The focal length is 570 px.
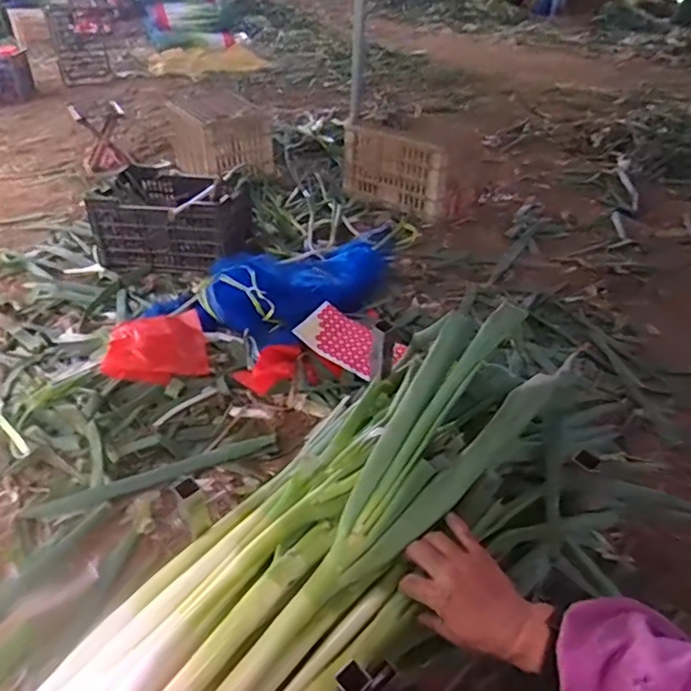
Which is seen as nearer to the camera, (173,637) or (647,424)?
(173,637)

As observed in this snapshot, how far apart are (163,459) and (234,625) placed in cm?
75.2

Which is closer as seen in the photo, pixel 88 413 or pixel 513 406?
pixel 513 406

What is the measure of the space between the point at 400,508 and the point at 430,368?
0.160 metres

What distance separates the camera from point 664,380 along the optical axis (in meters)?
1.552

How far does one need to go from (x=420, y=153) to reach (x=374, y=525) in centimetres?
185.5

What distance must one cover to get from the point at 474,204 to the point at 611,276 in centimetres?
71.4

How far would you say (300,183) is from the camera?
8.310 ft

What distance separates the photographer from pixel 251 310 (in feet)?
5.084

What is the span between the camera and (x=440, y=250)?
2252 mm

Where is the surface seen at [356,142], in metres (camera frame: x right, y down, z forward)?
(0.044, -0.840, 2.340)

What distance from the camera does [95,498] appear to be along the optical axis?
1136mm

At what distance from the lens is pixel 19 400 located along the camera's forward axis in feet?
4.357

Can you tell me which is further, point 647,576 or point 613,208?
point 613,208

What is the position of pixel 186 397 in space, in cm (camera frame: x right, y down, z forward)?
(-38.5, 12.7, 137.1)

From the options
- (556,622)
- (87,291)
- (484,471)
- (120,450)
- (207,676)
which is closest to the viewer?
(556,622)

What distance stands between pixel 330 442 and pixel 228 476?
59.7 centimetres

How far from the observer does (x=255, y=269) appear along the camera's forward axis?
1554 mm

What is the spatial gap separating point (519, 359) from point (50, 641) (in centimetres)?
117.0

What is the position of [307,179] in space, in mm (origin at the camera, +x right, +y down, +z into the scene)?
(-170, -745, 2545)

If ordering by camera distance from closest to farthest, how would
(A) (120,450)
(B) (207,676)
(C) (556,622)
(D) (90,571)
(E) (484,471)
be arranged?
(C) (556,622) → (B) (207,676) → (E) (484,471) → (D) (90,571) → (A) (120,450)

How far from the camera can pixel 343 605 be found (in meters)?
0.587

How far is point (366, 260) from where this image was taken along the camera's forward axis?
6.102 ft
